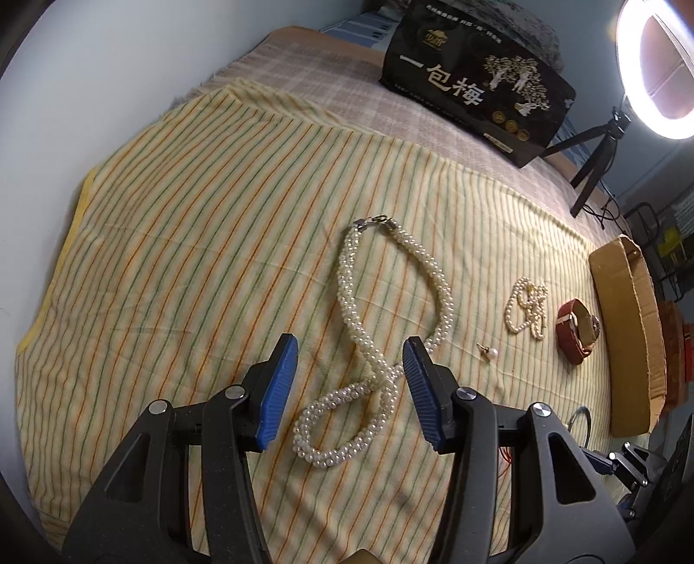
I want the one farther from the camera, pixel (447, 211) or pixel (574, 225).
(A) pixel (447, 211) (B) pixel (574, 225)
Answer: (B) pixel (574, 225)
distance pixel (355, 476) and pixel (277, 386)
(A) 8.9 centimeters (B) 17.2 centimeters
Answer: (A) 8.9 centimeters
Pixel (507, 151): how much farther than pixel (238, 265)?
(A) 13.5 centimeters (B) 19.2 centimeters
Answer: (A) 13.5 centimeters
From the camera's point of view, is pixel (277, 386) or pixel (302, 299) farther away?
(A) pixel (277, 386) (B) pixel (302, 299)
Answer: (B) pixel (302, 299)
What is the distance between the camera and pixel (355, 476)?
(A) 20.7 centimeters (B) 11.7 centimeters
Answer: (B) 11.7 centimeters
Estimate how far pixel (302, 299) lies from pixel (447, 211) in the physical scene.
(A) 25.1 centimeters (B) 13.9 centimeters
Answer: (B) 13.9 centimeters
